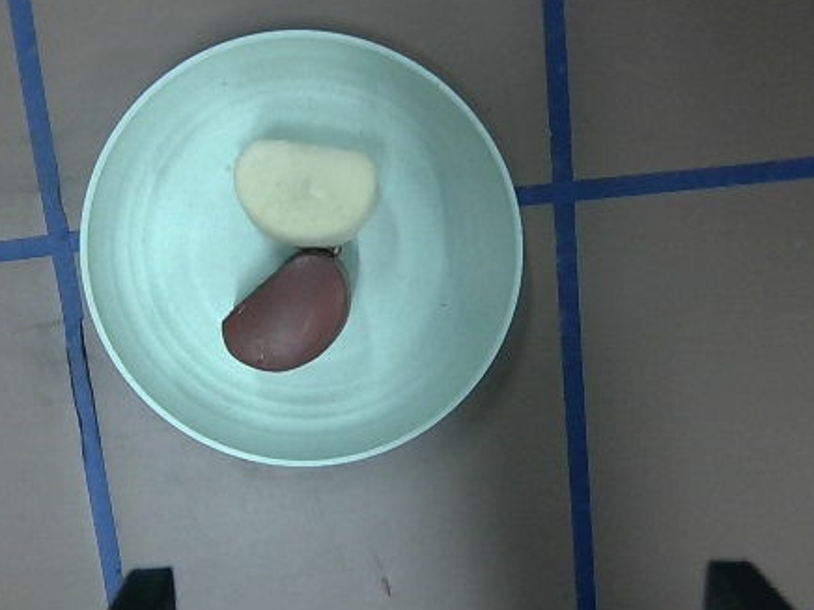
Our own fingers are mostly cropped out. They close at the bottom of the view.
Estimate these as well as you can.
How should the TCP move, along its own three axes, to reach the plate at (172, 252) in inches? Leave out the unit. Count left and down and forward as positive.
4.2, -1.6, 10.2
